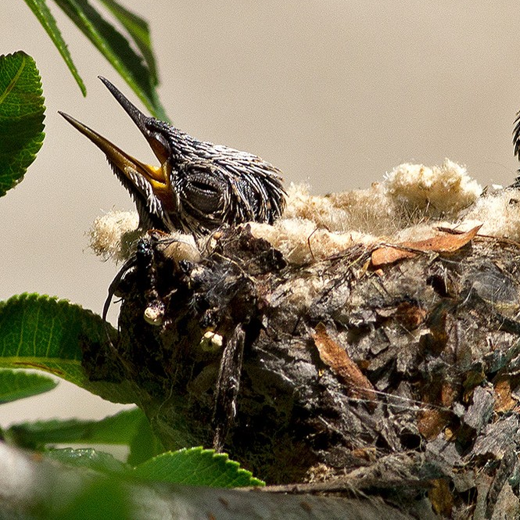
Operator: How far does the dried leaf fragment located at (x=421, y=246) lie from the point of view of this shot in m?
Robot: 0.102 metres
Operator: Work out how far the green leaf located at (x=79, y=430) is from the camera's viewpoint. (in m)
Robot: 0.102 metres
